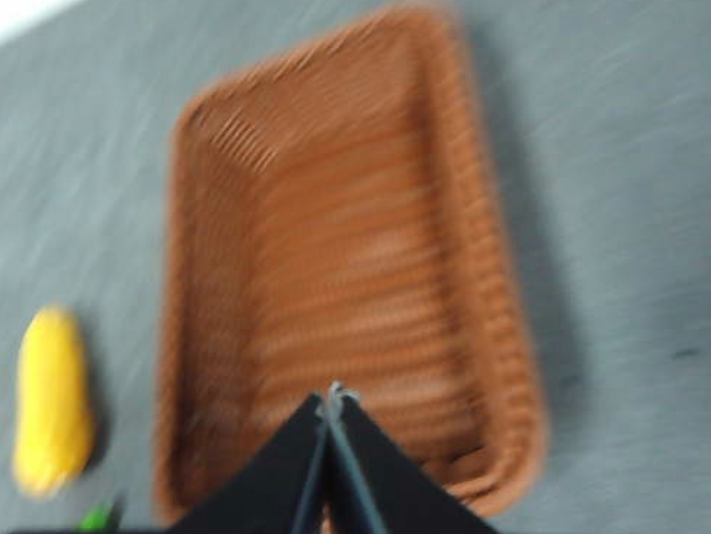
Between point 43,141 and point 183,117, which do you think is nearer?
point 183,117

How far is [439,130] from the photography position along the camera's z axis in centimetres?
38.4

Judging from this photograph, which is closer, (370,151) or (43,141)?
(370,151)

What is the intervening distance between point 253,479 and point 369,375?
0.889ft

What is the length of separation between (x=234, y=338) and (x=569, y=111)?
0.239 meters

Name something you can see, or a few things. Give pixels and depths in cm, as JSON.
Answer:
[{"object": "yellow vegetable", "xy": [54, 397], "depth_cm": 42.7}, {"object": "basket", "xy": [347, 255], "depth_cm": 39.6}]

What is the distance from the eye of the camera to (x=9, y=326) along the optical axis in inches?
20.72

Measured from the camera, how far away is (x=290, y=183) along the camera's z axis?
1.454ft

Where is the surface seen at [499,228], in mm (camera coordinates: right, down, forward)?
(82, -22, 380)

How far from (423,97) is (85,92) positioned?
360 millimetres

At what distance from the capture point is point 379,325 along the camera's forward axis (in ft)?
1.210

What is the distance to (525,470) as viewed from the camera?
270mm

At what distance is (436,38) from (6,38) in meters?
0.572

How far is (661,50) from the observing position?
38.9cm

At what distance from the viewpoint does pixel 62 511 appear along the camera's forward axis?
16.82 inches

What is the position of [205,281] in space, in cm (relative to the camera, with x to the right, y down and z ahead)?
(-8.9, 0.9, 38.8)

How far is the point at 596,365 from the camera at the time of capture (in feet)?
1.079

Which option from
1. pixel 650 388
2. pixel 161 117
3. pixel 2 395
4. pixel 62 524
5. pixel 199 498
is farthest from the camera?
pixel 161 117
